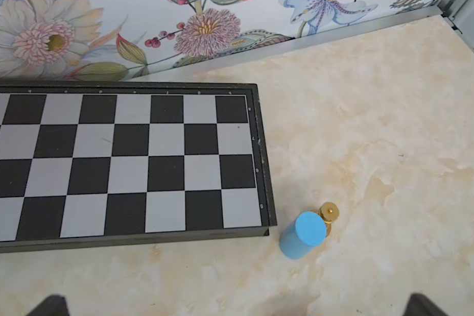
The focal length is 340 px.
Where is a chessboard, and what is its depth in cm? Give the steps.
Location: (63, 163)
Opposite edges: (78, 84), (87, 246)
Size in the image = √((87 − 78)² + (246 − 84)²) = 162 px
Physical size ≈ 16.1 cm
Depth = focal length × physical size ÷ size in the image = 340 × 16.1 ÷ 162 = 33.8 cm
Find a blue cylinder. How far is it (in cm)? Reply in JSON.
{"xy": [305, 233], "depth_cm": 30.9}
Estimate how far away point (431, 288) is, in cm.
35.8
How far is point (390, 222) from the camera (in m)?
0.388
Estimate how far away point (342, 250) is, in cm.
36.4
